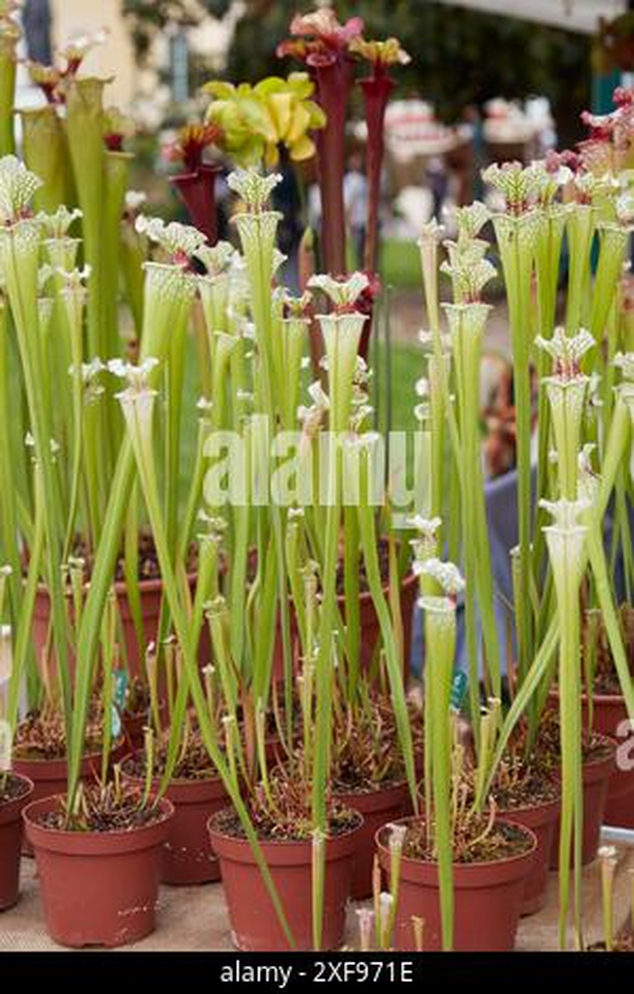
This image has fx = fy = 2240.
Operator: What's the depth of the terracotta colored pot at [125, 620] in this frame?
[A] 1.4 ft
[B] 4.0 ft
[C] 2.3 ft
[D] 6.9 ft
Robot: D
Operator: How wide is the potted plant at [457, 825] from the gripper's point of view?
[A] 0.2 ft
[B] 0.5 ft
[C] 0.3 ft
[D] 0.7 ft
Robot: C
Operator: How long is the sarracenia plant at [440, 720] in reality?
[A] 0.8 ft
[B] 0.4 ft
Robot: A
Operator: Tell which of the pot rim at [461, 866] and the potted plant at [457, 825] is physically bigger.
[A] the pot rim
[B] the potted plant
Robot: B
Operator: The length of the terracotta colored pot at [125, 620] is what?
[A] 0.3 ft
[B] 1.9 ft
[C] 1.0 ft
[D] 0.5 ft
Robot: D
